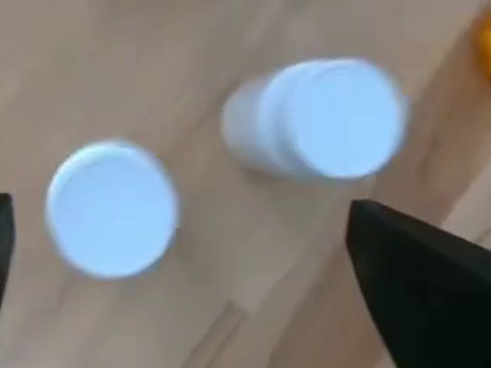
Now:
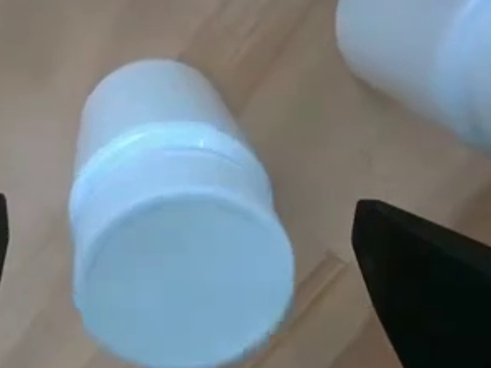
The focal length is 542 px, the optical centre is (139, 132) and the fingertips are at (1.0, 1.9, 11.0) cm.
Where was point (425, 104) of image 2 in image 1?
[268, 164]
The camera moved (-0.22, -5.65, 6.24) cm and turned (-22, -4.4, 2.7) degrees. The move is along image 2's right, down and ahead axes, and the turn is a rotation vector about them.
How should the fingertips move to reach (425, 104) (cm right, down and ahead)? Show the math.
In image 1: (268, 164)
Lens distortion: small
Corrected for the turn = (268, 164) rotated by (22, 4.4, -2.7) degrees = (318, -60)
Shift in y = -60 - 104 = -164 px
Pixels from centre = -60 - 132 = -192 px
Depth = (focal length × move down - pixels from centre × move ahead) / shift = (542 × (-5.65) - (-192) × 6.24) / (-164) = (-3062.3 - (-1198.08)) / (-164) = -1864.22 / (-164) = 11.4 cm
Right of the camera = (x - centre x) × depth / focal length = (425 - 139) × 11.4 / 542 = 6.0 cm
Down from the camera = (y - centre y) × depth / focal length = (104 - 132) × 11.4 / 542 = -0.6 cm
Offset = (right, down, depth) - fingertips = (6.0, -0.6, 11.4) - (1.0, 1.9, 11.0) = (5.0, -2.5, 0.4) cm
Between the fingers? no
